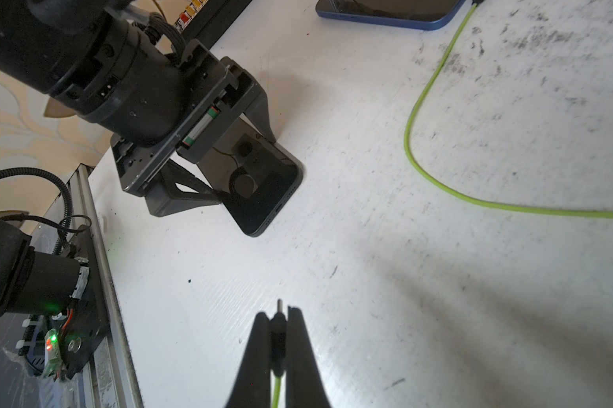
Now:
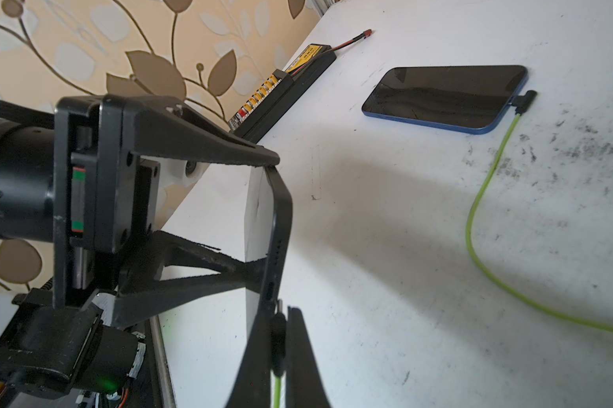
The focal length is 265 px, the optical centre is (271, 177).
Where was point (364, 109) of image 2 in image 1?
[318, 8]
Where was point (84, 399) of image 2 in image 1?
[31, 322]
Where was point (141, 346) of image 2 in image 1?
[83, 269]
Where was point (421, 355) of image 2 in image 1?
[349, 251]
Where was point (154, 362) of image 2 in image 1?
[99, 283]
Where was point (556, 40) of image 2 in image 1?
out of view
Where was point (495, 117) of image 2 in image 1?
[451, 9]
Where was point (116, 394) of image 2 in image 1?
[61, 314]
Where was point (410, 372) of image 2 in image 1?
[338, 266]
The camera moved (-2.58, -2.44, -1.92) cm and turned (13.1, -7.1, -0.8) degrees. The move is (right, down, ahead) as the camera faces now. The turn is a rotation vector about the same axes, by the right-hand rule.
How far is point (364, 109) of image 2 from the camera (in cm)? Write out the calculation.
Same point in image 1: (318, 8)
Lens distortion: small, but non-square pixels can throw off triangulation
Depth ≈ 34.0 cm
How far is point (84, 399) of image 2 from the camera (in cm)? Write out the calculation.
Same point in image 1: (31, 322)
Lens distortion: small, but non-square pixels can throw off triangulation
Depth ≈ 34.5 cm
